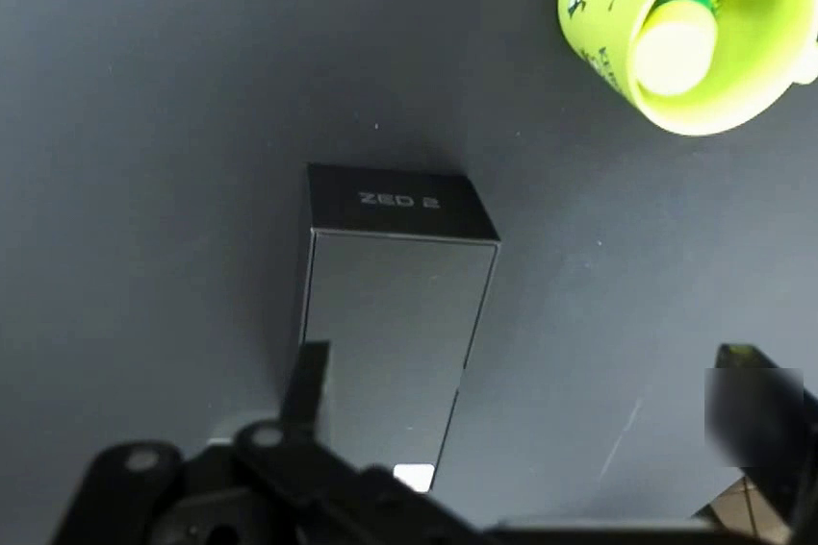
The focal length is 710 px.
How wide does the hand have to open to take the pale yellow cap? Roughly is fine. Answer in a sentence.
For the pale yellow cap, the width is 32 mm.
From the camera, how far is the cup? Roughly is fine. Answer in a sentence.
Along the camera's viewing axis, the cup is 331 mm out.
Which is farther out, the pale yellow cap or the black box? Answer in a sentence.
In terms of distance to the camera, between the pale yellow cap and the black box the larger belongs to the black box.
